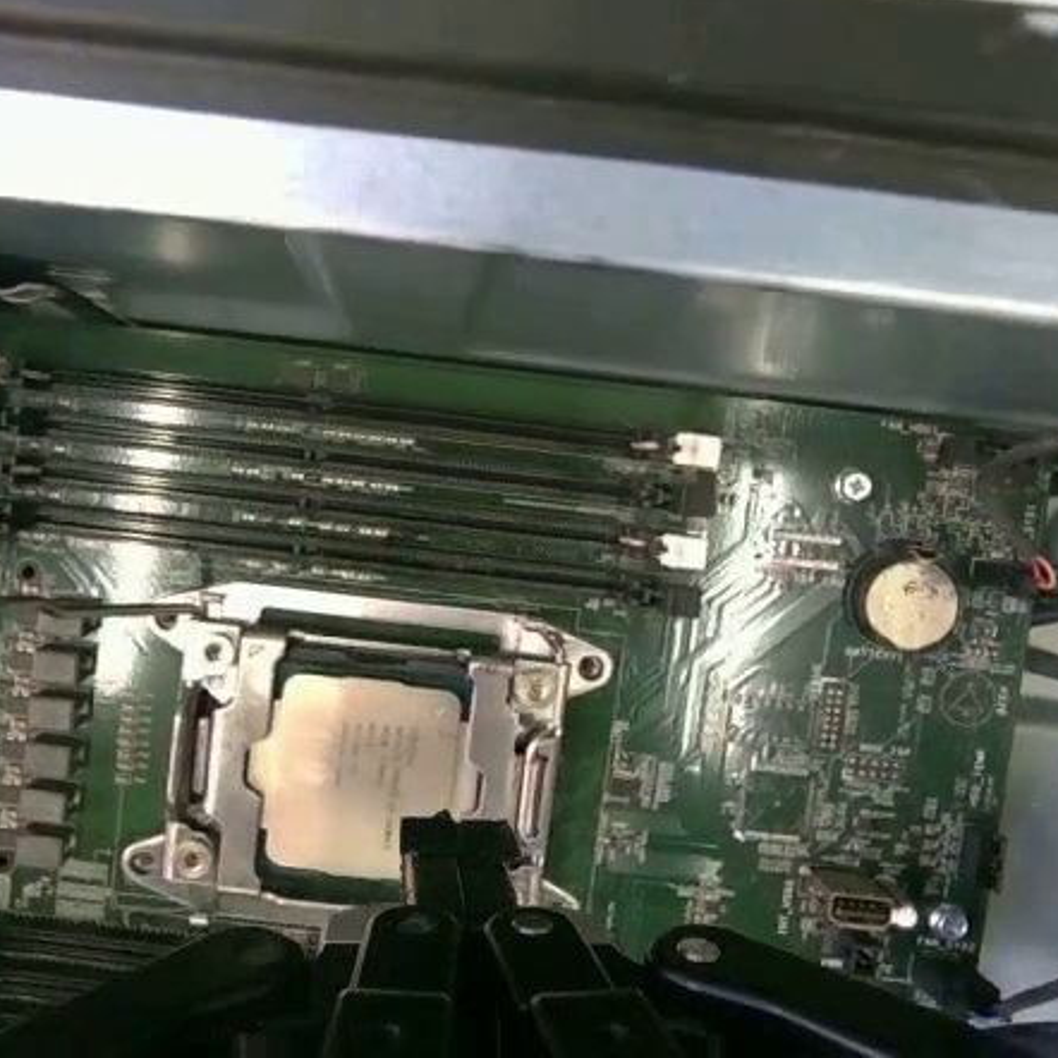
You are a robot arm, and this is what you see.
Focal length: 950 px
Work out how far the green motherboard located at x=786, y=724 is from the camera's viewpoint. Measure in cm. Roughly 21.3 cm.
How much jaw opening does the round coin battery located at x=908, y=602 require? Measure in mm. Roughly 24 mm.
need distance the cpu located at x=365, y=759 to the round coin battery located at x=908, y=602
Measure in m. Roughly 0.123 m.
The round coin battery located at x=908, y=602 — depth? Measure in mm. Roughly 205 mm.
